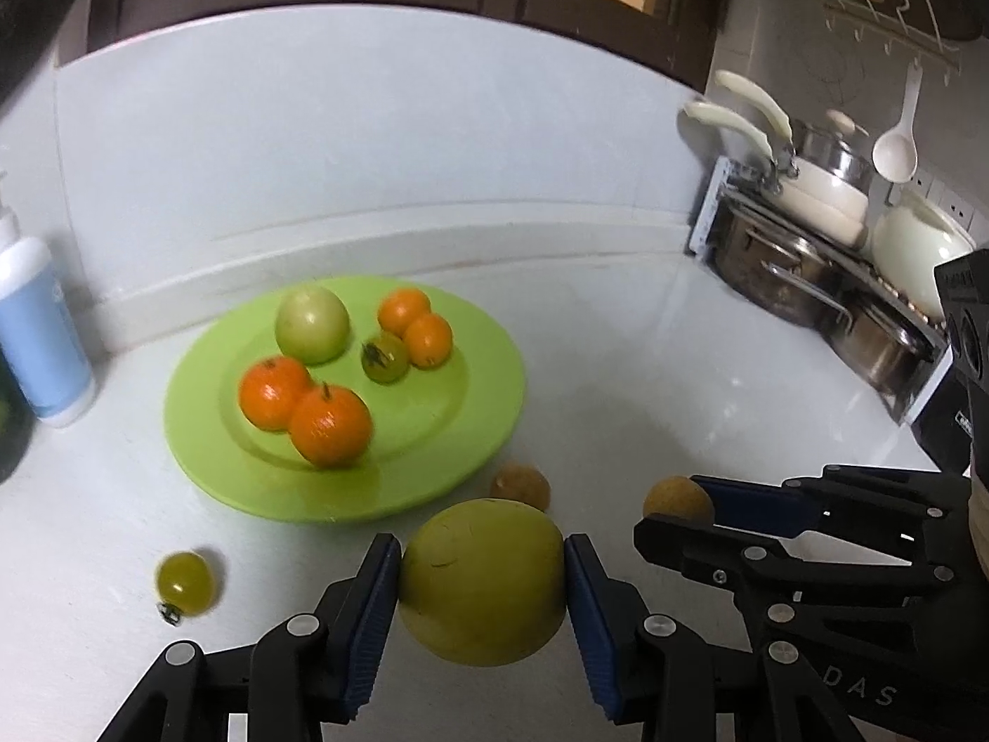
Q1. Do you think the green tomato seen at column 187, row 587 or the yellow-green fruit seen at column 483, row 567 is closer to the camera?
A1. The yellow-green fruit

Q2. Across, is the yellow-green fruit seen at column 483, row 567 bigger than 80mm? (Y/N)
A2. N

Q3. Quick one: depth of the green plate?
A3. Roughly 238mm

